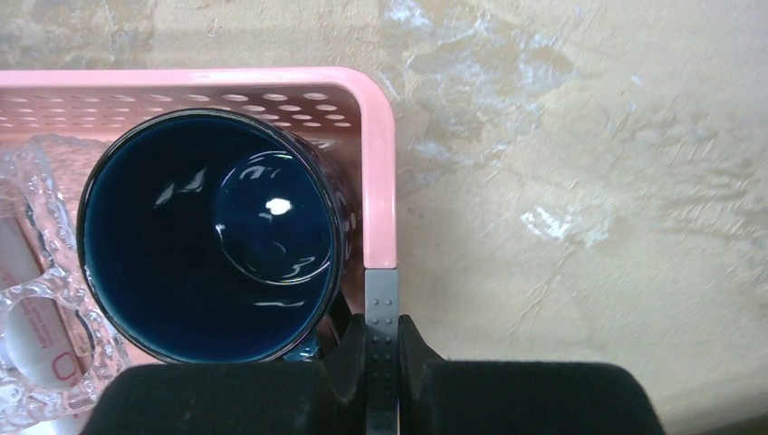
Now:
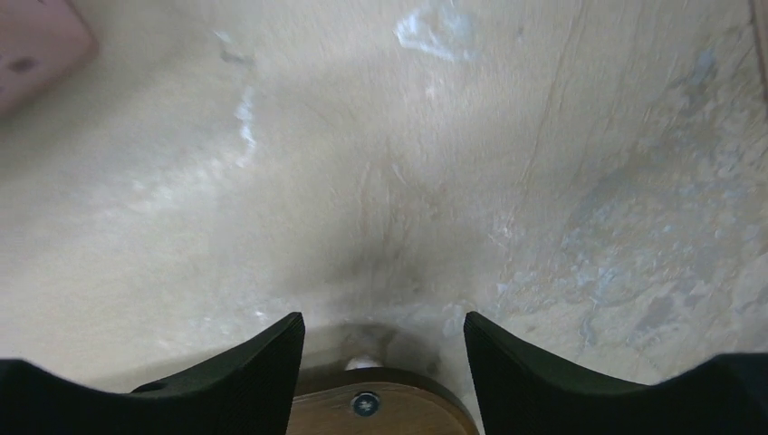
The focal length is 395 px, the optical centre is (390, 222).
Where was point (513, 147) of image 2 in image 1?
out of view
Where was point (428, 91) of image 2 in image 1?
out of view
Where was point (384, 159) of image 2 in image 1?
out of view
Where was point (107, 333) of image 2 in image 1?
out of view
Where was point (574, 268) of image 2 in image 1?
out of view
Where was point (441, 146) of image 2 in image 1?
out of view
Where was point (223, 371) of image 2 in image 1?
on the gripper
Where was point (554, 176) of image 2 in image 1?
out of view
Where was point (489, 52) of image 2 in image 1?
out of view
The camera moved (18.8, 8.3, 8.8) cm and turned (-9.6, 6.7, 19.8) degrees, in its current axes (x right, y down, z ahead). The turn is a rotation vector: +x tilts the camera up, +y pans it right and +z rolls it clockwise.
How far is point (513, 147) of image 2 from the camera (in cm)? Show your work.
In image 1: out of view, so can't triangulate
Estimated depth ≈ 16.5 cm
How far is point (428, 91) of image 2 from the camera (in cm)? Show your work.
In image 1: out of view, so can't triangulate
Estimated depth ≈ 15.6 cm
